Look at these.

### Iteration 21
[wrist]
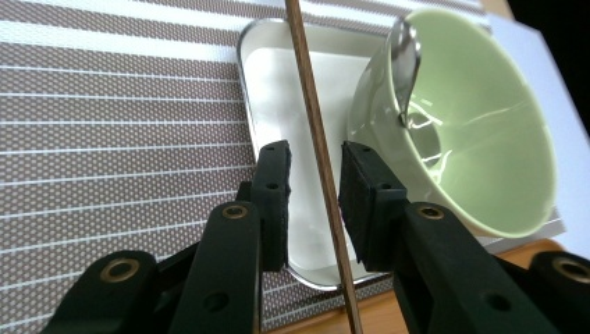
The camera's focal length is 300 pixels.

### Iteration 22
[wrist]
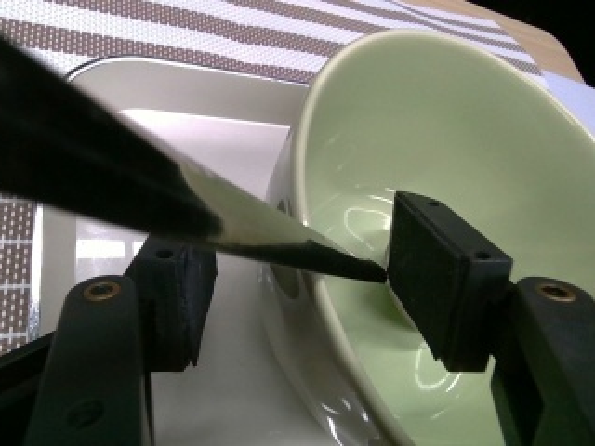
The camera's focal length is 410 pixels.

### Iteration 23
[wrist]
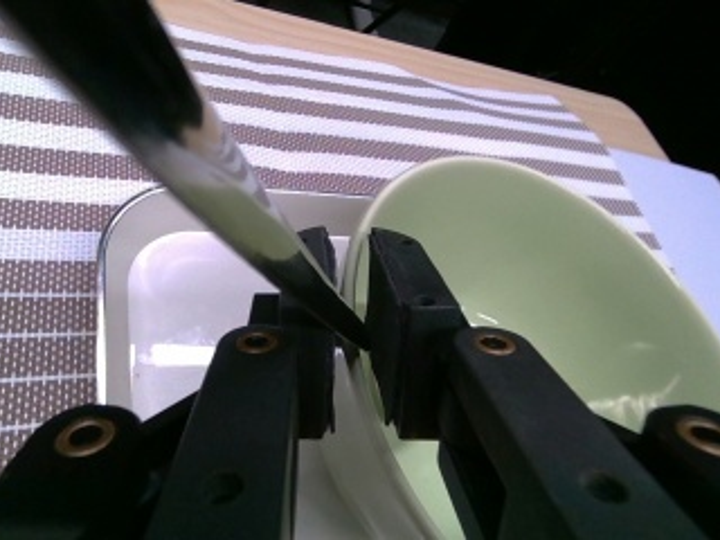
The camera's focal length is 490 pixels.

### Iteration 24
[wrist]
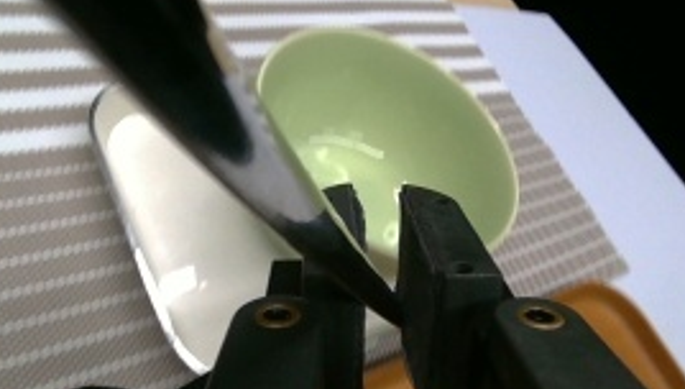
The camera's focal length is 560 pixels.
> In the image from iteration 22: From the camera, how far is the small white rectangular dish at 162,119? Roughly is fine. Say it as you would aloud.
Fourteen centimetres.
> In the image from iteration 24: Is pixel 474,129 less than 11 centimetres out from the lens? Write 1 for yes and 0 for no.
0
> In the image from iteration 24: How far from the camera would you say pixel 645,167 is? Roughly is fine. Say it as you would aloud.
Forty-four centimetres.
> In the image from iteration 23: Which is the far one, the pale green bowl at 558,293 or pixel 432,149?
Pixel 432,149.
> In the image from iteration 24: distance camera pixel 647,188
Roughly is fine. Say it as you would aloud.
Forty-three centimetres.
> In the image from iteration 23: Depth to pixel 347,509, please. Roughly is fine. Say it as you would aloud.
Fourteen centimetres.
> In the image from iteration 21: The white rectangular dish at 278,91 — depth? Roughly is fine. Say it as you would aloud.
Eighteen centimetres.
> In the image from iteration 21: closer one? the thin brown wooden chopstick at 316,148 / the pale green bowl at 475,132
The thin brown wooden chopstick.
